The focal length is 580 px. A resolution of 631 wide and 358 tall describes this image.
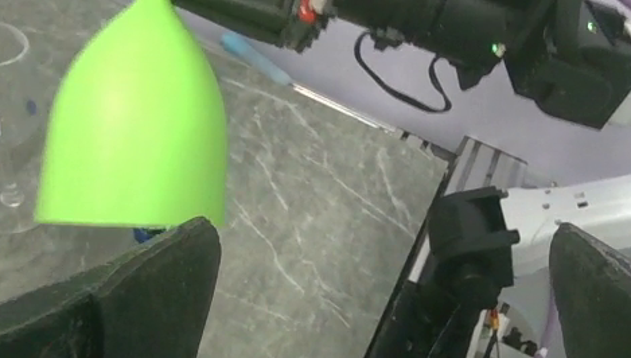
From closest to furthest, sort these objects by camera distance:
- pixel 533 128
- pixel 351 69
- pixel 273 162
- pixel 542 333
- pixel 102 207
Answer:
pixel 102 207 < pixel 542 333 < pixel 273 162 < pixel 533 128 < pixel 351 69

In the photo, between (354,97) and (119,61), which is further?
(354,97)

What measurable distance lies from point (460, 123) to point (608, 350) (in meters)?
0.702

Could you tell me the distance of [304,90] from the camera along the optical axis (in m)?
0.798

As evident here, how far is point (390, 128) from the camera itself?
2.586 feet

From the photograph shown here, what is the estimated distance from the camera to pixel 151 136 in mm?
257

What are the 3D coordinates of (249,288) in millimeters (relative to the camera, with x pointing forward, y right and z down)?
(559, -58, 101)

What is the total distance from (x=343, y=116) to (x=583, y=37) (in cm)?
46.5

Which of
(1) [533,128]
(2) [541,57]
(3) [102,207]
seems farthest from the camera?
(1) [533,128]

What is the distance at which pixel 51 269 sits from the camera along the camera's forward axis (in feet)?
1.764

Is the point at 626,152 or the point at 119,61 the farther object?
the point at 626,152

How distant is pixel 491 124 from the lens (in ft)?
2.478

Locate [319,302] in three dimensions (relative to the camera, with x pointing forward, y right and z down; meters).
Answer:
(0.562, 0.006, 0.117)

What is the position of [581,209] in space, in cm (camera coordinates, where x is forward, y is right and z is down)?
(45.1, 21.9, 2.5)

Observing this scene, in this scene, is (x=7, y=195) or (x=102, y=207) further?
(x=7, y=195)

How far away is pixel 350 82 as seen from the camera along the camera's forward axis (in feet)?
2.643

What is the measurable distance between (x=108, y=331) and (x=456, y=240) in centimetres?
39.2

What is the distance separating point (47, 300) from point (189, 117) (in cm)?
17.4

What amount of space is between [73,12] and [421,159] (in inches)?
19.28

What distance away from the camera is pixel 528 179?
0.747m

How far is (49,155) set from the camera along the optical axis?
268 millimetres

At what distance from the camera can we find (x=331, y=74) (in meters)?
0.810

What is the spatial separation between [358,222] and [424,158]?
154 millimetres
